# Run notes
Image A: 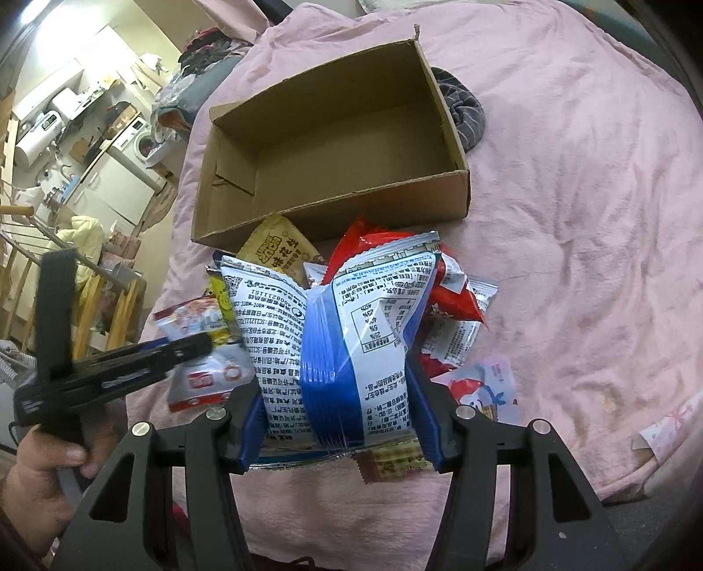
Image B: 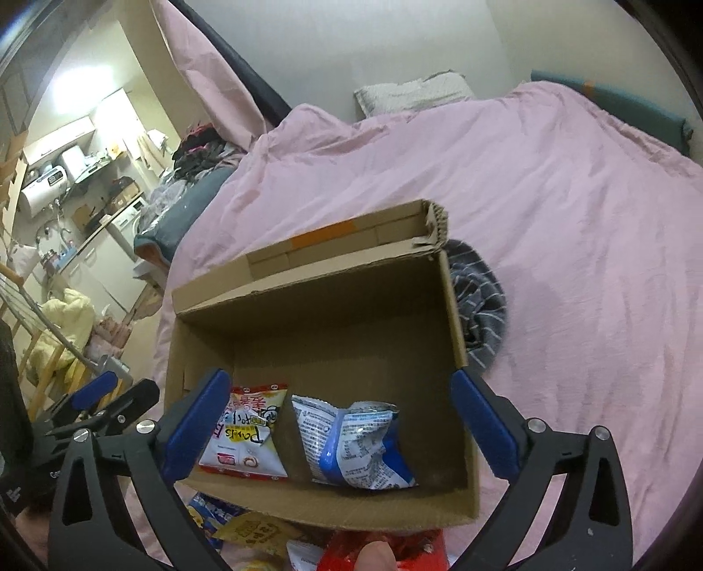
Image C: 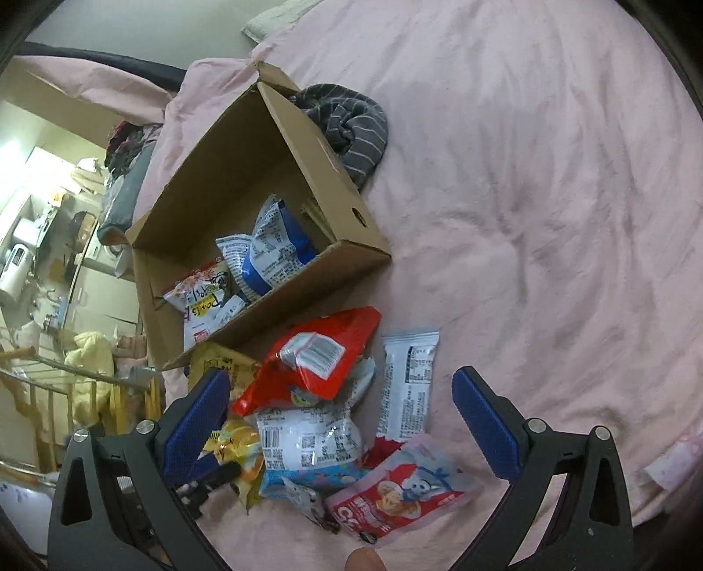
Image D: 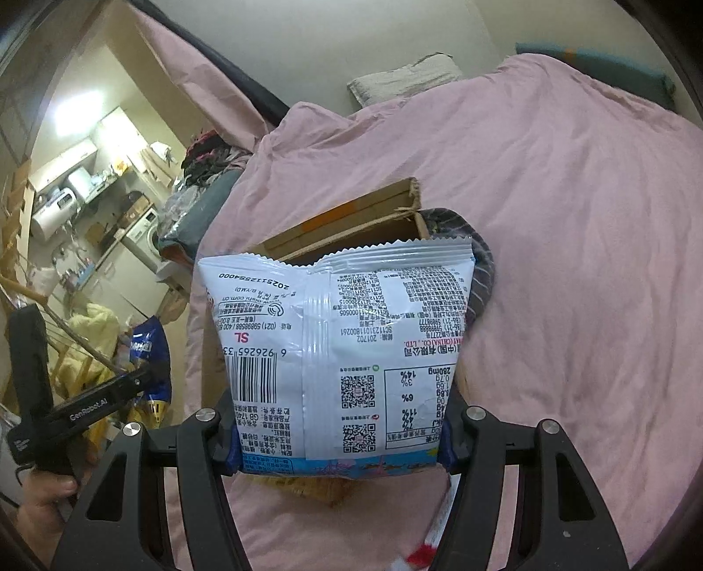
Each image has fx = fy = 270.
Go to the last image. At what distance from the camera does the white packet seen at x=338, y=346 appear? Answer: 7.6 cm.
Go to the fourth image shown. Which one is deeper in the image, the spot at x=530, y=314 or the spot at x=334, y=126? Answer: The spot at x=334, y=126.
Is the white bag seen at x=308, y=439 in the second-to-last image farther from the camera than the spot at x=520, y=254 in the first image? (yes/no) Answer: No.
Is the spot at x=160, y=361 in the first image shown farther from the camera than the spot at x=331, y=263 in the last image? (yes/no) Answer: Yes.
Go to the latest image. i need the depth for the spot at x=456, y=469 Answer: 6.1 cm.
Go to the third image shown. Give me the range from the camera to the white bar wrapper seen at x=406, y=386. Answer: 17.2 cm.
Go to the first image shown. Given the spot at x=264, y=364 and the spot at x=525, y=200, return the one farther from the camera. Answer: The spot at x=525, y=200.
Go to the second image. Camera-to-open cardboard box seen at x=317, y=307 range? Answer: 25.2 cm.
